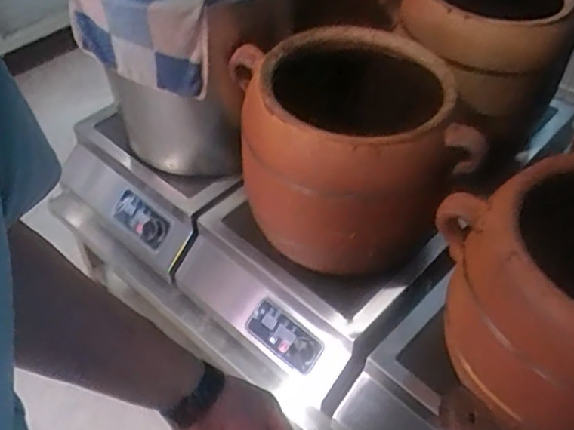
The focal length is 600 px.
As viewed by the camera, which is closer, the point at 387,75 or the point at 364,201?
the point at 364,201

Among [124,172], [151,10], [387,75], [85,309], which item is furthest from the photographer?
[124,172]

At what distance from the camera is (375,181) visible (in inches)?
36.63

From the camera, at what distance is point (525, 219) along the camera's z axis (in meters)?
1.050

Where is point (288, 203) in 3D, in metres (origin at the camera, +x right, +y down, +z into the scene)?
(0.002, -0.019, 0.989)

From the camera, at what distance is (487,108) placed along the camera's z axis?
1.286 metres

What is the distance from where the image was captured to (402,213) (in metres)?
0.981

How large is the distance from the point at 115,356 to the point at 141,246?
87.5cm

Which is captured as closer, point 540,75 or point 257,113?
point 257,113

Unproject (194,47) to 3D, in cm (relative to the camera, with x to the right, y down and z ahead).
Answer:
(-16.4, -29.9, 108.3)

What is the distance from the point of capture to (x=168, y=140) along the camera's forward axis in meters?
1.293

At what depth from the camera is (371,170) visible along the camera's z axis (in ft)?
3.052

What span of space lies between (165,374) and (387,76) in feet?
2.725

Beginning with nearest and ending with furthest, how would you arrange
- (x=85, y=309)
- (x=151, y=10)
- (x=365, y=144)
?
(x=85, y=309) → (x=365, y=144) → (x=151, y=10)

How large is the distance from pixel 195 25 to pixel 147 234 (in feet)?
1.694

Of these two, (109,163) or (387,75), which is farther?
(109,163)

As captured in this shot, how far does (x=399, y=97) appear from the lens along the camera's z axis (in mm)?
1222

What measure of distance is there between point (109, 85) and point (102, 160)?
0.177 metres

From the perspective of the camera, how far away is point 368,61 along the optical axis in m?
1.169

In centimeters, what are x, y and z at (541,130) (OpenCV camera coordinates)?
(67.8, -22.4, 158.6)

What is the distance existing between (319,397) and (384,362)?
0.628 feet

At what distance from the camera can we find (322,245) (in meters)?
1.032

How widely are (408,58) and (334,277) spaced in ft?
1.453
